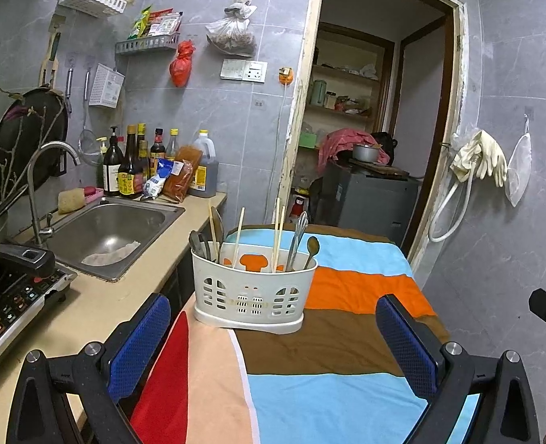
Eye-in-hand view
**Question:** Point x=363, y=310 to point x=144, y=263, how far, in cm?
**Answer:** About 47.5 cm

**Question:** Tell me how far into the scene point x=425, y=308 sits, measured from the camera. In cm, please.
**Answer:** About 48.5 cm

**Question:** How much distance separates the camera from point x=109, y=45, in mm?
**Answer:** About 628 mm

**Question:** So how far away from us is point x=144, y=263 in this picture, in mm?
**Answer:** About 486 mm

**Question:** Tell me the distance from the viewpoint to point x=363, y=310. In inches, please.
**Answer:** About 18.3 in

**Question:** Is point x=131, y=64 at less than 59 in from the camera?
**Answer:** Yes

